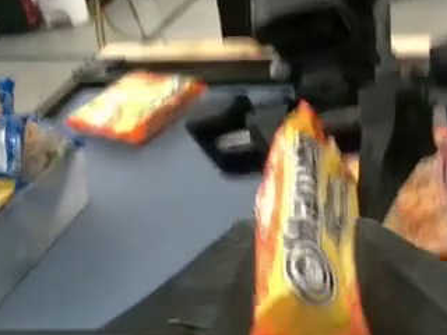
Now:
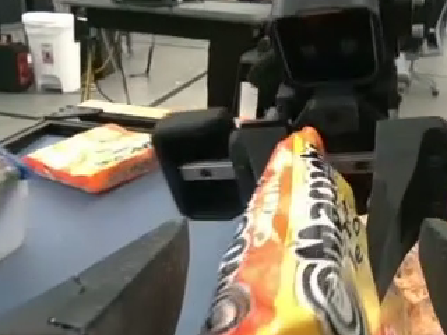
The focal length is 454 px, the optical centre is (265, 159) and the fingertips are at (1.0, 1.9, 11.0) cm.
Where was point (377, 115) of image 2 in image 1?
[365, 73]
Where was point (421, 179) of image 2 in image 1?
[403, 129]
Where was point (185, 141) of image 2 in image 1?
[211, 127]
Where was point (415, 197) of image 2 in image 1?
[402, 142]
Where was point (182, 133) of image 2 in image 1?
[208, 122]
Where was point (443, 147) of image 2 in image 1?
[418, 102]
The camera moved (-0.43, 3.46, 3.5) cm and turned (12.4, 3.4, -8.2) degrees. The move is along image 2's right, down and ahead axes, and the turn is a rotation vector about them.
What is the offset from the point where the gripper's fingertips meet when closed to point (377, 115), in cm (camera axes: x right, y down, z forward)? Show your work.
In image 1: (365, 73)
Lens distortion: small
Corrected for the turn = (365, 73) rotated by (-12.4, -3.4, 8.2) degrees = (340, 185)
Parallax in y = 185 − 115 = 70 px
Pixels from centre = 185 − 159 = 26 px
Depth = (focal length × move down − pixels from centre × move ahead) / parallax = (454 × 3.46 − 26 × 3.5) / 70 = (1570.84 − 91) / 70 = 1479.84 / 70 = 21.1 cm
Right of the camera = (x − centre x) × depth / focal length = (377 − 265) × 21.1 / 454 = 5.2 cm
Down from the camera = (y − centre y) × depth / focal length = (115 − 159) × 21.1 / 454 = -2.0 cm
Offset = (right, down, depth) − fingertips = (5.2, -2.0, 21.1) − (1.0, 1.9, 11.0) = (4.2, -3.9, 10.1) cm
Would closing now pinch that exact spot? no
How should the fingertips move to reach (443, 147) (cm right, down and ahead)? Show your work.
In image 1: (418, 102)
Lens distortion: small
Corrected for the turn = (418, 102) rotated by (-12.4, -3.4, 8.2) degrees = (388, 221)
Parallax in y = 221 − 147 = 74 px
Pixels from centre = 221 − 159 = 62 px
Depth = (focal length × move down − pixels from centre × move ahead) / parallax = (454 × 3.46 − 62 × 3.5) / 74 = (1570.84 − 217) / 74 = 1353.84 / 74 = 18.3 cm
Right of the camera = (x − centre x) × depth / focal length = (443 − 265) × 18.3 / 454 = 7.2 cm
Down from the camera = (y − centre y) × depth / focal length = (147 − 159) × 18.3 / 454 = -0.5 cm
Offset = (right, down, depth) − fingertips = (7.2, -0.5, 18.3) − (1.0, 1.9, 11.0) = (6.2, -2.4, 7.3) cm
Would closing now pinch that exact spot? no
